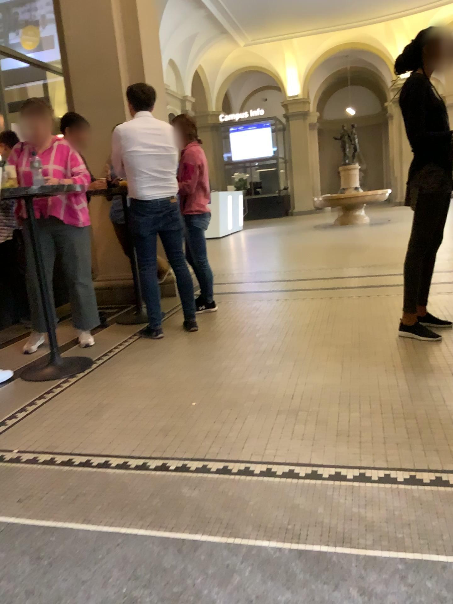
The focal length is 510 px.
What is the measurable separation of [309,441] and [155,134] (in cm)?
241

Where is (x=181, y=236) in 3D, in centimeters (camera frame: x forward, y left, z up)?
(388, 35, 49)

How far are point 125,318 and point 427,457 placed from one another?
3087 millimetres

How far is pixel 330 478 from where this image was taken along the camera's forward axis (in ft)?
5.56

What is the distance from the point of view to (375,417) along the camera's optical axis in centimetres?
211

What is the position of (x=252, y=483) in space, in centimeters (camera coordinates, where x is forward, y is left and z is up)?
(171, -8, -62)

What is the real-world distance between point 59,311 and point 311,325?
6.11ft

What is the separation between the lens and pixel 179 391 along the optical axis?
2631mm

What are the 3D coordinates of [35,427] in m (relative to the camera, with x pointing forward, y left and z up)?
(2.35, 0.89, -0.59)

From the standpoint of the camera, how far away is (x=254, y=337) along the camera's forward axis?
3484 mm

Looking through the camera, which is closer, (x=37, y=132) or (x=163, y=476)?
(x=163, y=476)

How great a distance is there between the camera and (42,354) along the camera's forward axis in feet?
11.3

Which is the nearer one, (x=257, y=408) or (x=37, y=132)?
(x=257, y=408)

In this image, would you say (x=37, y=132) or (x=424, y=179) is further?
(x=37, y=132)

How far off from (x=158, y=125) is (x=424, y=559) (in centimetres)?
307

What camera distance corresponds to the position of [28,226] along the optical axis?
3.54 meters

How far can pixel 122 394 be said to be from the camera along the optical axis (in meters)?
2.67

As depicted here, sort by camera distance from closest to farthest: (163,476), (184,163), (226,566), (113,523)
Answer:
(226,566), (113,523), (163,476), (184,163)

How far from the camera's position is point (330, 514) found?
1.51 metres

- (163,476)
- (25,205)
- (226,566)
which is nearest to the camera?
(226,566)

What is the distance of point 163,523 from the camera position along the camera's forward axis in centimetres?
154

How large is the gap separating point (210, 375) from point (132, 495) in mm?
1174

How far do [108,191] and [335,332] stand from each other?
213cm
